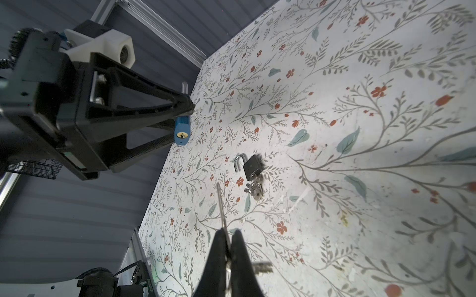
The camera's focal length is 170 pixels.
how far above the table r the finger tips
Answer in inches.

~5.1 in

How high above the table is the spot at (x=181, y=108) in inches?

~6.4 in

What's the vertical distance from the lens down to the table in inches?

~7.9 in

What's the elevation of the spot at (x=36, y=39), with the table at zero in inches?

~10.1 in

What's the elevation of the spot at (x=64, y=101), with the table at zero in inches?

~9.0 in

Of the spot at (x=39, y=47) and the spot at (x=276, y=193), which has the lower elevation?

The spot at (x=276, y=193)

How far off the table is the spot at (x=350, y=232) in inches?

~0.0 in

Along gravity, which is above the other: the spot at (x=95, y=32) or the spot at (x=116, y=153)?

The spot at (x=95, y=32)

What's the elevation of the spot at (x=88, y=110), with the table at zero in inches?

~8.5 in

